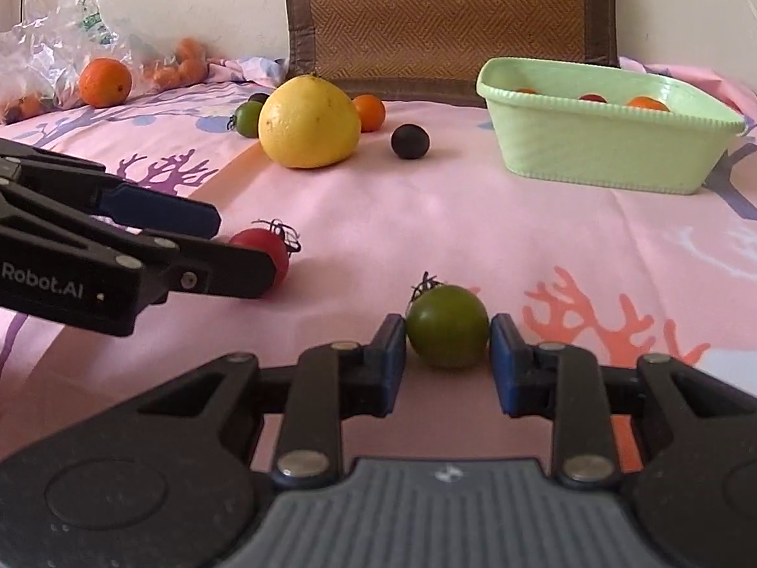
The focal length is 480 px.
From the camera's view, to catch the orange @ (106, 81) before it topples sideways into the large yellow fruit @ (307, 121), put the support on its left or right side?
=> right
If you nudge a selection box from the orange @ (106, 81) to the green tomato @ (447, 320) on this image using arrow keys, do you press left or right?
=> right
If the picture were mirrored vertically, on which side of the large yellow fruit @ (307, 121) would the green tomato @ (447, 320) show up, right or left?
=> right
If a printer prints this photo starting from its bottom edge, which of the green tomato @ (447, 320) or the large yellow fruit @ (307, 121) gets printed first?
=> the green tomato
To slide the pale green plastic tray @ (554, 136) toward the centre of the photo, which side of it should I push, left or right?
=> right
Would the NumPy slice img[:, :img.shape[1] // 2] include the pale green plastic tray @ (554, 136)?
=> no
